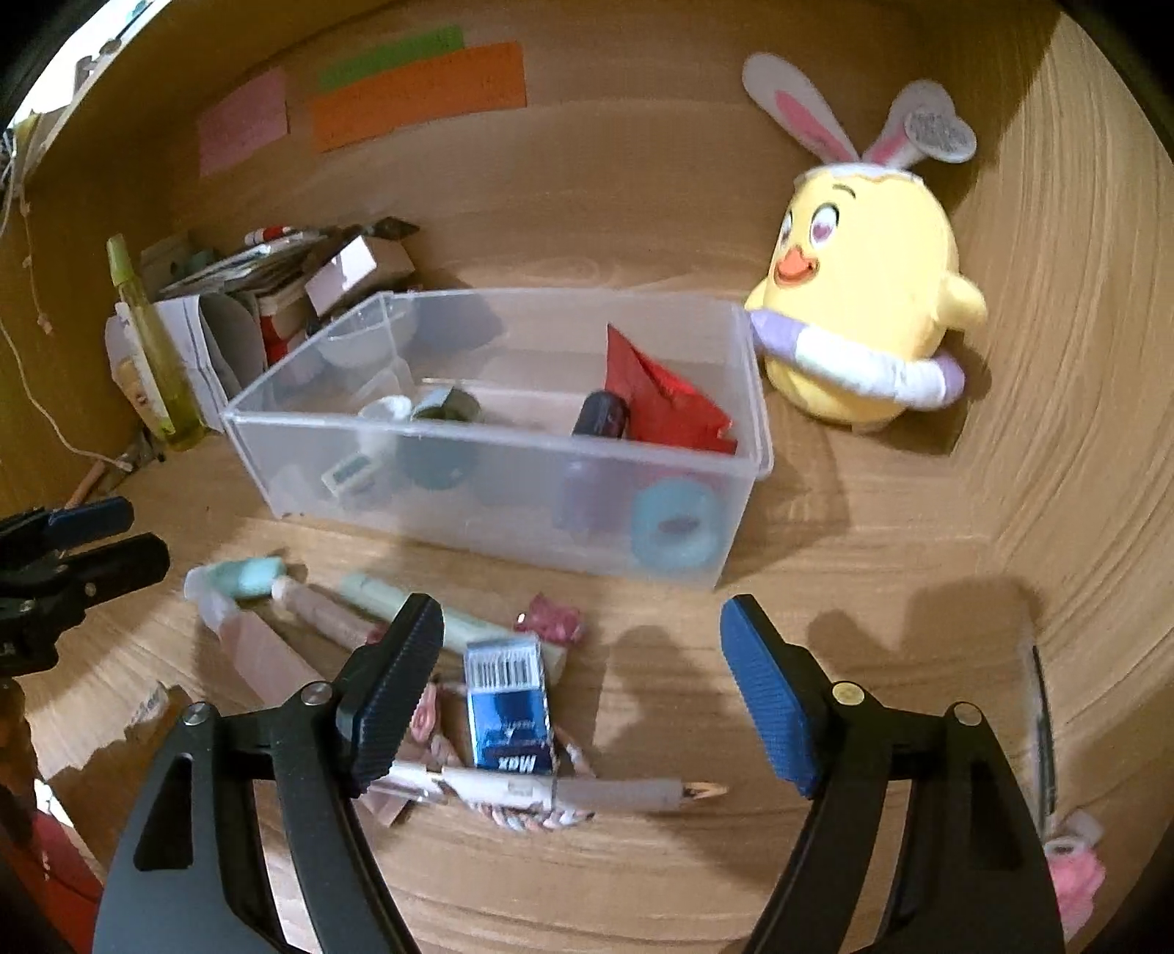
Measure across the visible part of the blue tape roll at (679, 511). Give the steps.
Physical span: about 3.3 cm
Edges: (632, 525), (721, 525)
Span in pixels = 721 - 632 = 89 px
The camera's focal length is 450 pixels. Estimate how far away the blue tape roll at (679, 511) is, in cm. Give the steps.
Distance from the camera = focal length * physical span / span in pixels = 450 * 3.3 / 89 = 16.7 cm
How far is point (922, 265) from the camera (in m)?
0.17
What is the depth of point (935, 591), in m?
0.17
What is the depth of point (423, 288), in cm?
38.0
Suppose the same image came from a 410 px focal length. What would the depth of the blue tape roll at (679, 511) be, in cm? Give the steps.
Distance from the camera = focal length * physical span / span in pixels = 410 * 3.3 / 89 = 15.2 cm
